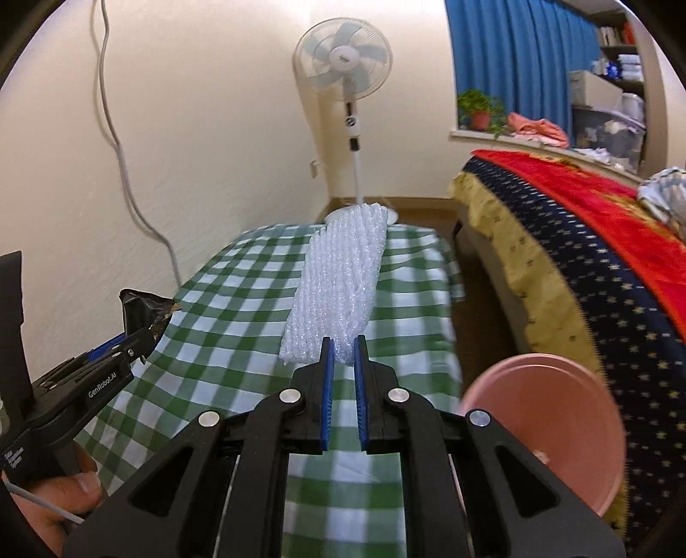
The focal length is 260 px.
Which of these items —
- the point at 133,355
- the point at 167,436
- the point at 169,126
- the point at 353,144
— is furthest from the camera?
the point at 353,144

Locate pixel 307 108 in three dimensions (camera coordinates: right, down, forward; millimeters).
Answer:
(-177, -861, 1099)

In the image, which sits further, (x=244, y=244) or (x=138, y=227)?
(x=244, y=244)

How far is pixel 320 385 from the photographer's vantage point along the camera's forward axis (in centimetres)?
8.5

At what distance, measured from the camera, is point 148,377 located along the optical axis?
263mm

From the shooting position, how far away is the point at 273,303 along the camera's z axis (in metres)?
0.400

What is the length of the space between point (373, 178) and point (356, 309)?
1473 mm

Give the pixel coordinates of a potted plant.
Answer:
(478, 110)

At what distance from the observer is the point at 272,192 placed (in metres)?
0.840

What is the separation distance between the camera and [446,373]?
258mm

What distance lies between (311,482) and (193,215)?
0.520 m

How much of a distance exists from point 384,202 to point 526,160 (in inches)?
36.20

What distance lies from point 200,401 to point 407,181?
1501mm

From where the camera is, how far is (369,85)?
0.963 m

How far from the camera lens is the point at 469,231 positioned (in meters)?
0.934

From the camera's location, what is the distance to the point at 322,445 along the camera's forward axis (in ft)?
0.206

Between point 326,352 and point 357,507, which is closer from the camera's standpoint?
point 326,352

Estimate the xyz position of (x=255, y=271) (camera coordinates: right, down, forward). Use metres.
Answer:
(-0.167, -0.021, 0.486)
